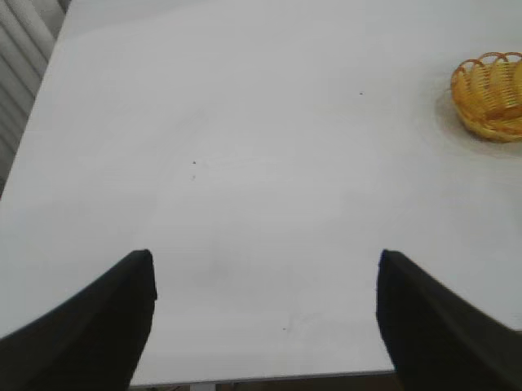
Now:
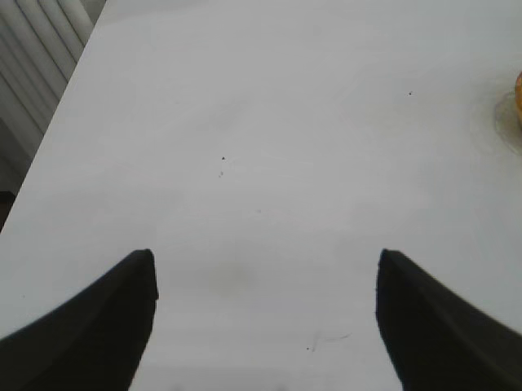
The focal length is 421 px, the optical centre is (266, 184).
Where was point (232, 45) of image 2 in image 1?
[195, 54]
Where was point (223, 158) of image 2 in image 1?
[193, 162]
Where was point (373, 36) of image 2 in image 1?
[326, 40]
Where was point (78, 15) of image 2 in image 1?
[38, 29]
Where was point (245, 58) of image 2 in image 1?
[208, 66]
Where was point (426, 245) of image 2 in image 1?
[382, 229]
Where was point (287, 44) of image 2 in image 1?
[246, 51]
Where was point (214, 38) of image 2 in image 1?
[177, 49]
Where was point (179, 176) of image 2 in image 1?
[153, 182]
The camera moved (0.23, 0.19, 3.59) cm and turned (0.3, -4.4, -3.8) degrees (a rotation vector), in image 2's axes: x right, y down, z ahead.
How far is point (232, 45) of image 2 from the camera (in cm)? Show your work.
Same point in image 1: (195, 54)
Lens distortion: small
Corrected for the turn = (195, 54) rotated by (-0.3, 4.4, 3.8) degrees = (237, 54)
Parallax in y = 54 − 45 = 9 px, too small to triangulate
Depth by eye ≈ 54.6 cm
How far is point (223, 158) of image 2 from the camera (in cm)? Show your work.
Same point in image 1: (193, 162)
Lens distortion: small
Corrected for the turn = (193, 162) rotated by (-0.3, 4.4, 3.8) degrees = (227, 161)
Parallax in x = 227 − 223 = 4 px, too small to triangulate
Depth by eye ≈ 43.9 cm
